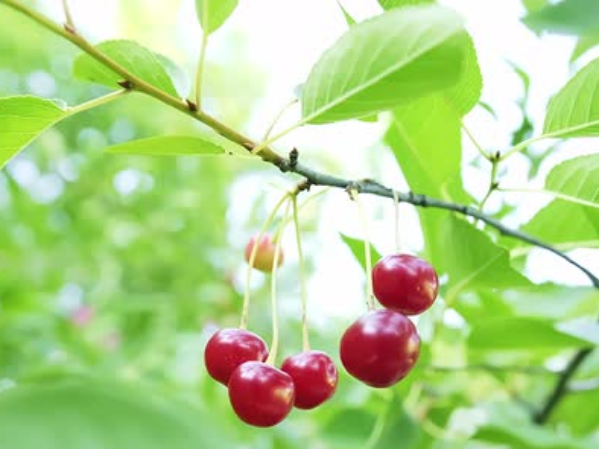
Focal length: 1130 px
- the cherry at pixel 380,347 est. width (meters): 0.020
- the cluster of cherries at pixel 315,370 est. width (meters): 0.057
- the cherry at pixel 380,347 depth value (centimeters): 27.6
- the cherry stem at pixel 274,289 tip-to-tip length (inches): 1.8
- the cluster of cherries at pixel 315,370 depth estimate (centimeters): 29.3
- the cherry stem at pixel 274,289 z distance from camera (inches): 11.8
